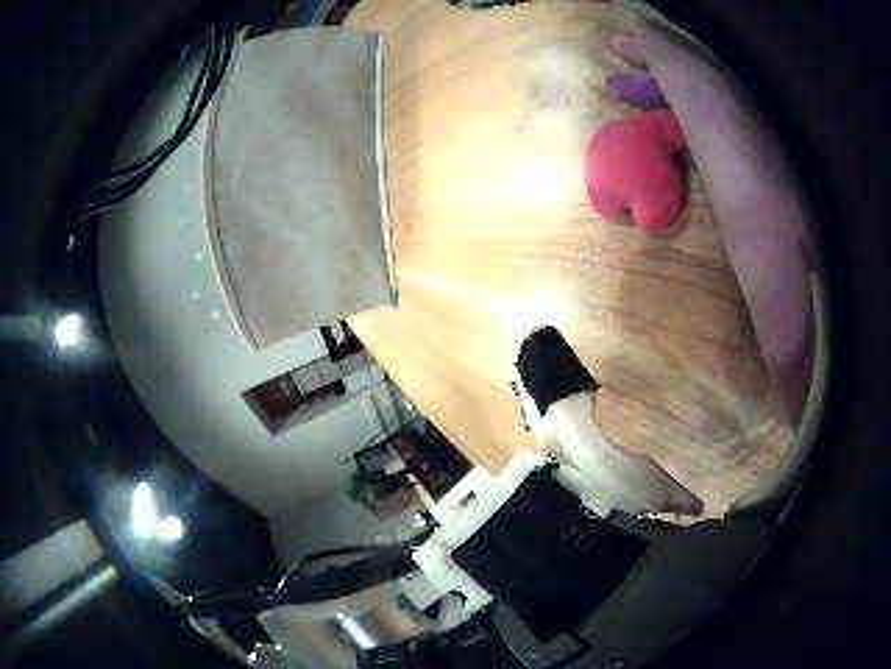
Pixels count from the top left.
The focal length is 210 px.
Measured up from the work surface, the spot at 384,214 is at 0.0 cm.
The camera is 9.6 cm above the work surface.
